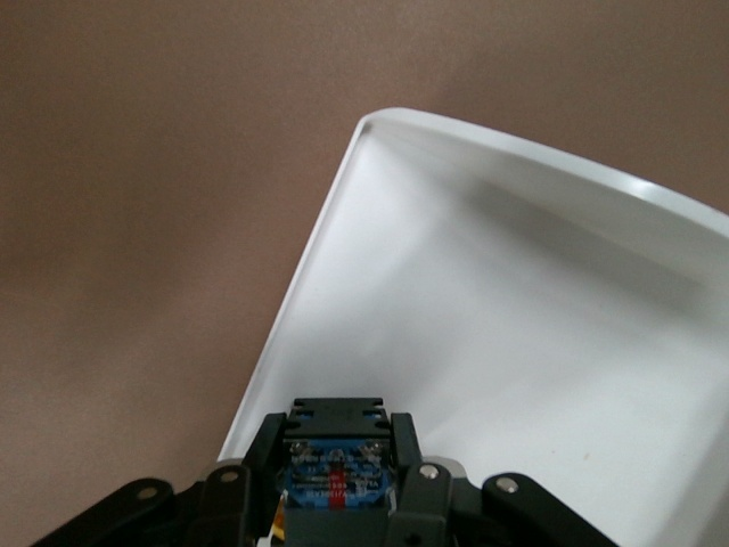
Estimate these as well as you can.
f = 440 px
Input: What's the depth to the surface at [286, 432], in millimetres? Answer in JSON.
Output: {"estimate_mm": 135}
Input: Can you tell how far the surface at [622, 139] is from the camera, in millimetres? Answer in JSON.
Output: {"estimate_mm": 235}
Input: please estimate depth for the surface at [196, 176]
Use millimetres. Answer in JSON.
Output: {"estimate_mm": 216}
